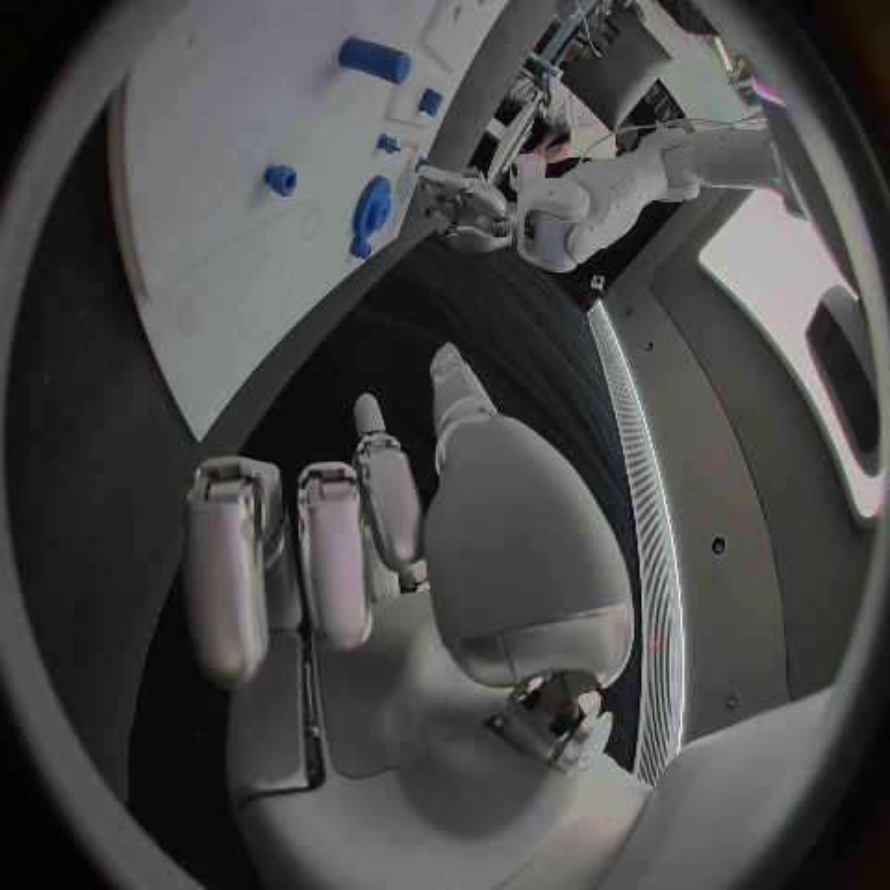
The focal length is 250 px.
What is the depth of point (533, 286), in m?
1.868
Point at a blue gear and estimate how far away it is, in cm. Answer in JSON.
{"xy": [375, 204], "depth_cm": 21.3}
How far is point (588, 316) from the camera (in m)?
2.774
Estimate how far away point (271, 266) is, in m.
0.140
